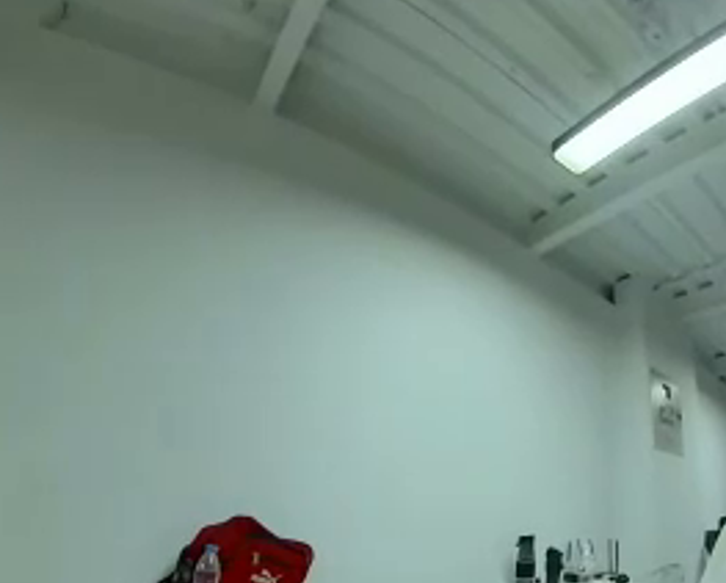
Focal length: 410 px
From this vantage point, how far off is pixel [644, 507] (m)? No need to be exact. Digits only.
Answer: 1.85
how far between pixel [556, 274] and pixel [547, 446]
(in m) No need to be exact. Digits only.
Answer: 1.16
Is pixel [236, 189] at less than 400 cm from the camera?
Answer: yes
